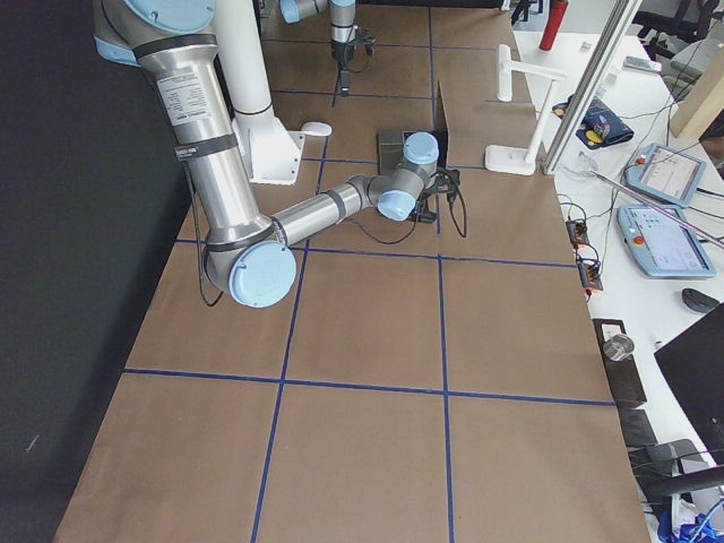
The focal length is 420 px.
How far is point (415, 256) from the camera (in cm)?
124.0
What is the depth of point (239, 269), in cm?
65.6
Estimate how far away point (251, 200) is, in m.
0.68
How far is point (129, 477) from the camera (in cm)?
90.3
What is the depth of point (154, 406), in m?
0.99
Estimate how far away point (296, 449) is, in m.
0.94
